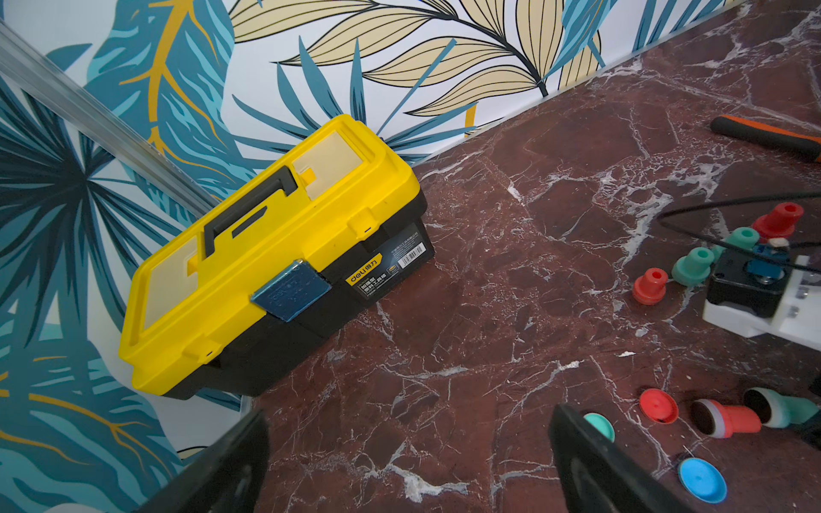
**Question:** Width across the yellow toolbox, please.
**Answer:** approx. 21.7 centimetres

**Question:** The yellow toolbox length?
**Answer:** approx. 35.2 centimetres

